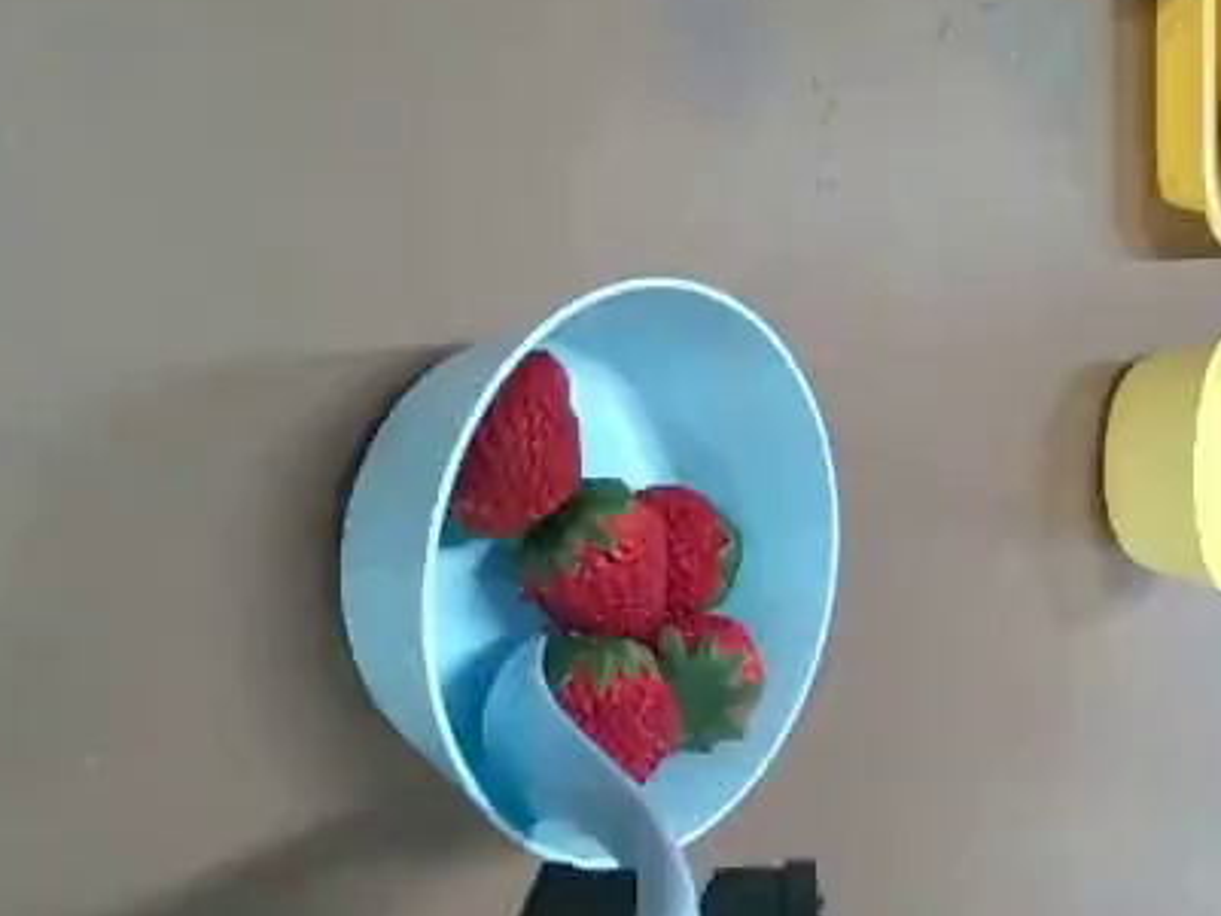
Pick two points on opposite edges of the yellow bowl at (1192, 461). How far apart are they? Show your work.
Physical span: about 10.1 cm
Opposite edges: (1187, 348), (1187, 579)
Apparent span = 579 - 348 = 231 px
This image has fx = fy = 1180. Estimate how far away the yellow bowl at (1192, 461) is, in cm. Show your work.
Distance from the camera = focal length * physical span / apparent span = 1180 * 10.1 / 231 = 51.6 cm
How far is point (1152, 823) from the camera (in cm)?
61.7
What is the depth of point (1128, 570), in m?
0.57
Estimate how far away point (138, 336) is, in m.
0.20
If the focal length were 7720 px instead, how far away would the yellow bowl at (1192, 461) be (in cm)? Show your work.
Distance from the camera = focal length * physical span / apparent span = 7720 * 10.1 / 231 = 337.5 cm
